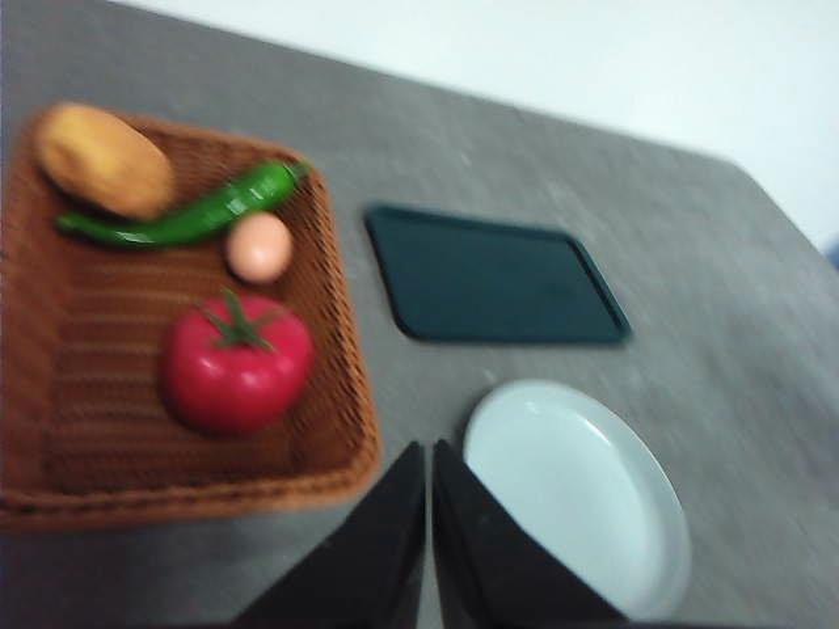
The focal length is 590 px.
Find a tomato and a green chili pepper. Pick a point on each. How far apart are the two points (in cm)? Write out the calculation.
Tomato: at (237, 361), depth ≈ 31.6 cm
Green chili pepper: at (266, 184), depth ≈ 44.0 cm
Gap across the image ≈ 12.2 cm
Depth gap = 44.0 - 31.6 = 12.4 cm
Total distance = sqrt(gap across the image^2 + depth gap^2) = sqrt(12.2^2 + 12.4^2) = 17.4 cm
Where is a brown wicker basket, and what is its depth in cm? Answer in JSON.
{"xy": [97, 455], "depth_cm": 32.0}
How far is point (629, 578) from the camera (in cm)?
42.1
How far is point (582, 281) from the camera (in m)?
0.65
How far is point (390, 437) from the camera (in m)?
0.42
